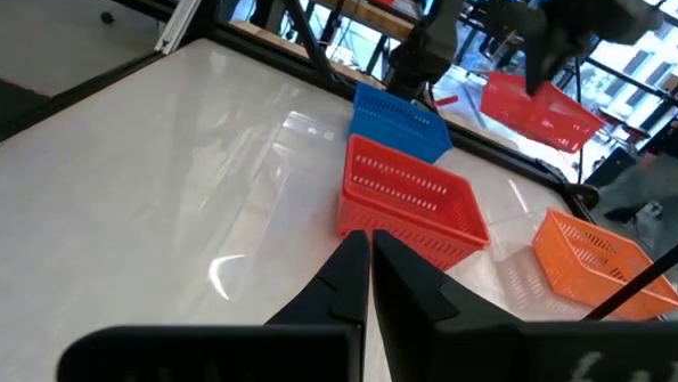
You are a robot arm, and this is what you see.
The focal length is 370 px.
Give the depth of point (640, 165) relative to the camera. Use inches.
Approx. 121 inches.
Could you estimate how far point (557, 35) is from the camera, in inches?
Approx. 15 inches.
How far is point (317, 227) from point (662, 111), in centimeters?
Approx. 432 centimeters.
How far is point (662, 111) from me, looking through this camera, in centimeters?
Approx. 337 centimeters.
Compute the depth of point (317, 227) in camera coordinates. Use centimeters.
Approx. 38 centimeters.
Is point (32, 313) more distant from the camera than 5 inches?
Yep.
